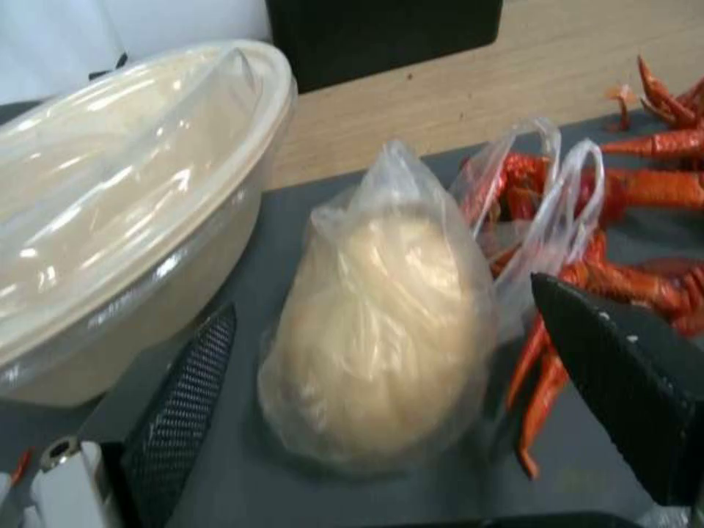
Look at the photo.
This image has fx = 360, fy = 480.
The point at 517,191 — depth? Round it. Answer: 7 inches
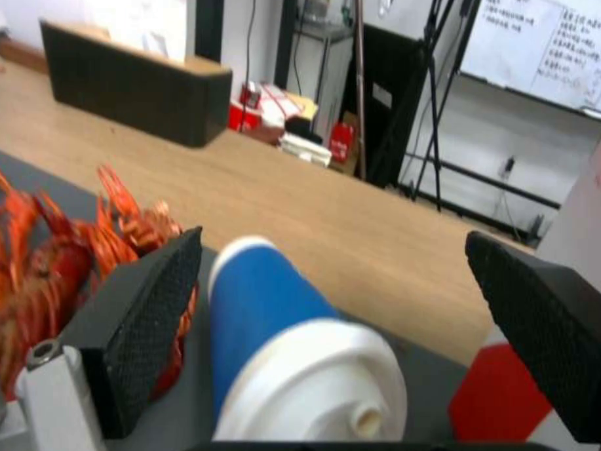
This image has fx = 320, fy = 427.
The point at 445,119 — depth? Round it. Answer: 88 inches
